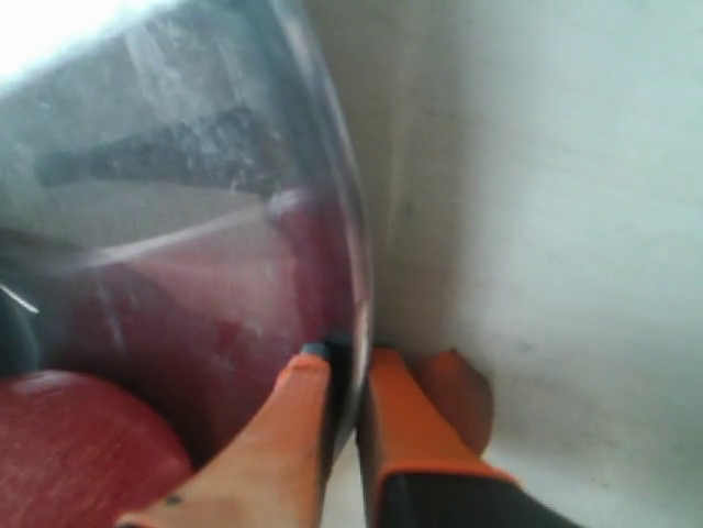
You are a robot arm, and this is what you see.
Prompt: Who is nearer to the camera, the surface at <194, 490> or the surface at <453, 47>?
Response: The surface at <194, 490>

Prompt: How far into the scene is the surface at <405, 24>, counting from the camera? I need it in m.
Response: 0.095 metres

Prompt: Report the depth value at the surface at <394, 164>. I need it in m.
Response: 0.105 metres

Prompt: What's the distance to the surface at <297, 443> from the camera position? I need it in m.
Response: 0.077 metres

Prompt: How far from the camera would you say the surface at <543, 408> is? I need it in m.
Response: 0.113 metres

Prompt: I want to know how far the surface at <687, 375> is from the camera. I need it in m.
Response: 0.098 metres

